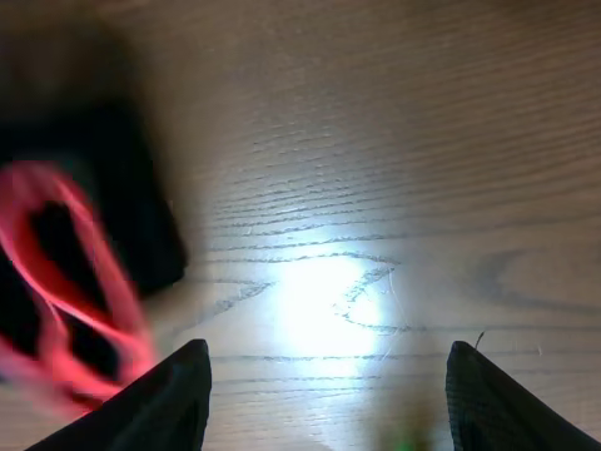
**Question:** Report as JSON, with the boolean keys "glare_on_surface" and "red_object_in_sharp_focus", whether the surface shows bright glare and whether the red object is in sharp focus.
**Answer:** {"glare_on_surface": true, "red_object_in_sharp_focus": false}

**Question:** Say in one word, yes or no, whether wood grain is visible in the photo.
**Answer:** Yes

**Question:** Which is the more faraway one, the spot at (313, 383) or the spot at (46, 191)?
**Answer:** The spot at (313, 383), I'd say.

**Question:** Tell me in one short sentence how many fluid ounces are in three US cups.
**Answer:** Three US cups equal 24 US fluid ounces.

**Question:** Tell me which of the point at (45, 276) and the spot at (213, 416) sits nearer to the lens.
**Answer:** The point at (45, 276) is closer to the camera.

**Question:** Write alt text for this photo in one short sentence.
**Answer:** A blurry pinkish-red looped object and a dark object lie at the left of a brown wood-grain surface, with two black gripper tips at the bottom.

